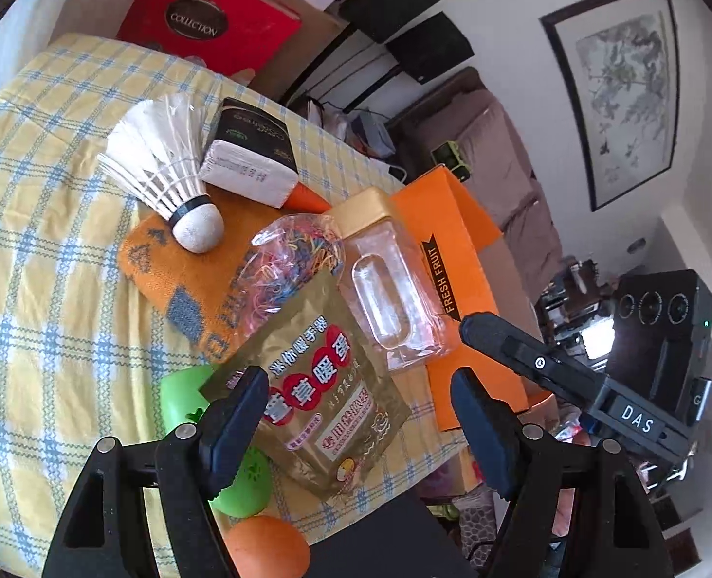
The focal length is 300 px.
> Please give distance of the spot at pixel (186, 402) from the orange box at pixel (459, 252).
25.8 cm
> What is the range offset of the spot at pixel (485, 172) behind the orange box at pixel (459, 252)?
69.2 cm
> Estimate how far from the lens the gold pouch at pixel (313, 388) is.
13.3 cm
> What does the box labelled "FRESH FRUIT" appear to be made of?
It appears to be made of cardboard.
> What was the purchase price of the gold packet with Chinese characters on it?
The photo cannot show this.
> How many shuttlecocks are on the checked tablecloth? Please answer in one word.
One
